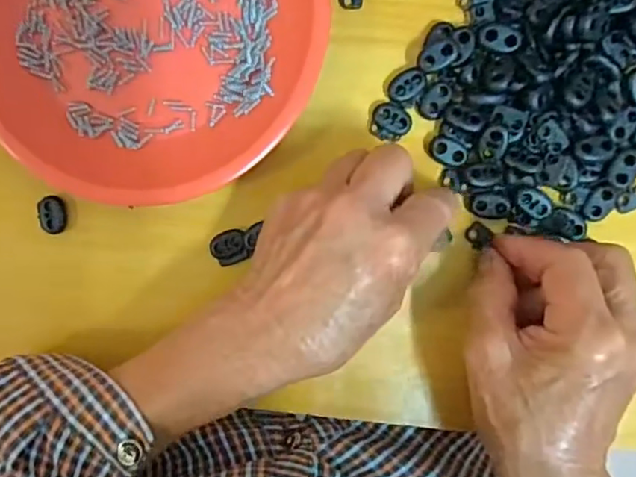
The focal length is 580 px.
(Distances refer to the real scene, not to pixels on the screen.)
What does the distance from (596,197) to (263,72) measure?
0.633 feet

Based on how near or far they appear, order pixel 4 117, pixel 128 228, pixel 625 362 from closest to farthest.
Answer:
pixel 625 362 < pixel 4 117 < pixel 128 228

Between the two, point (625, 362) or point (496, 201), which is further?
point (496, 201)

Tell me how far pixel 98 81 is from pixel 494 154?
22.1cm

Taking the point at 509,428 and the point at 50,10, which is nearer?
the point at 509,428

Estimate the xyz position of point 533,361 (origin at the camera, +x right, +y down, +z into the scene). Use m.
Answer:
(0.096, 0.056, 0.278)

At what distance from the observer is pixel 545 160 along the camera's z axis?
32.9cm

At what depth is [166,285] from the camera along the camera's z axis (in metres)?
0.347

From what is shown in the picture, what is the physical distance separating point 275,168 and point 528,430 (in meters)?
0.186

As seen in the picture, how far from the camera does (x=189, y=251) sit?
34.0cm

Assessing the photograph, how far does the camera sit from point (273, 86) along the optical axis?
1.021ft

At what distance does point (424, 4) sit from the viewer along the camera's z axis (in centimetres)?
33.1

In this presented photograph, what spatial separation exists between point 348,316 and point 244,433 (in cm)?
11.9

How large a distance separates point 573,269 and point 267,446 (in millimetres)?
185

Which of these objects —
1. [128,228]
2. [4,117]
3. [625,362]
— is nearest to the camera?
[625,362]

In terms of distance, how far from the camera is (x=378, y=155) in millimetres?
288

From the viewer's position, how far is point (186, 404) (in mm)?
269

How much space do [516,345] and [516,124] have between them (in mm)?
118

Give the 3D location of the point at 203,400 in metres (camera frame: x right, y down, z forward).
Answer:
(-0.055, 0.076, 0.268)

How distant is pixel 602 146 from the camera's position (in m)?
0.328

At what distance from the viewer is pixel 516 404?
0.280 m

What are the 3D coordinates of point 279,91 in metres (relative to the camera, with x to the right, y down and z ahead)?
(-0.022, -0.078, 0.309)

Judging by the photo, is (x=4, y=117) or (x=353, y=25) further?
(x=353, y=25)
